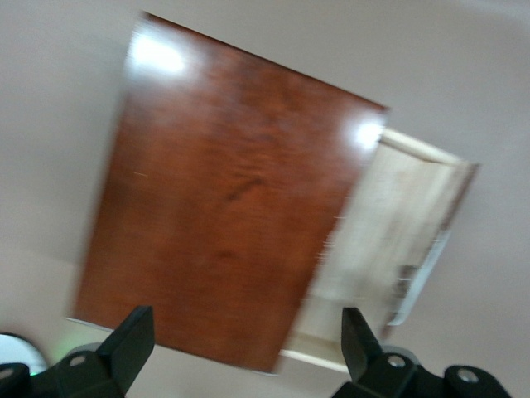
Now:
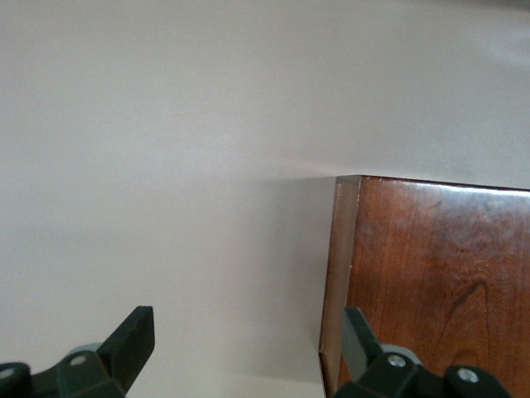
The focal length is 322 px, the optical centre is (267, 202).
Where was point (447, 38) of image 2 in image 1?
out of view
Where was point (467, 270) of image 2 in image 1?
[248, 162]
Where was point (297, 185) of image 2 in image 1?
hidden
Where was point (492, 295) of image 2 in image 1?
[270, 197]
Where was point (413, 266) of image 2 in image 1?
[188, 143]
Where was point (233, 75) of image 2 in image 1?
out of view
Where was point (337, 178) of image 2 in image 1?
hidden
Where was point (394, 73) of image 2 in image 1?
out of view
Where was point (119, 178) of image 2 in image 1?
out of view
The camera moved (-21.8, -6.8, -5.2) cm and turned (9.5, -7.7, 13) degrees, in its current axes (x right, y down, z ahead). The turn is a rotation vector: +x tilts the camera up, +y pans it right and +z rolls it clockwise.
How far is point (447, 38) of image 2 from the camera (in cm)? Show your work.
In image 1: out of view, so can't triangulate
Estimated depth ~ 56.7 cm
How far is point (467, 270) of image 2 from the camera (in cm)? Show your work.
In image 1: (248, 162)
Lens distortion: small
Corrected for the turn = (248, 162) rotated by (-9.5, 7.7, -13) degrees = (289, 216)
Parallax in x = 289 - 467 = -178 px
Pixels from centre = 289 - 267 = 22 px
Depth = (focal length * move right - pixels from centre * move ahead) / parallax = (322 * (-21.8) - 22 * (-5.2)) / (-178) = (-7019.6 - (-114.4)) / (-178) = -6905.2 / (-178) = 38.8 cm
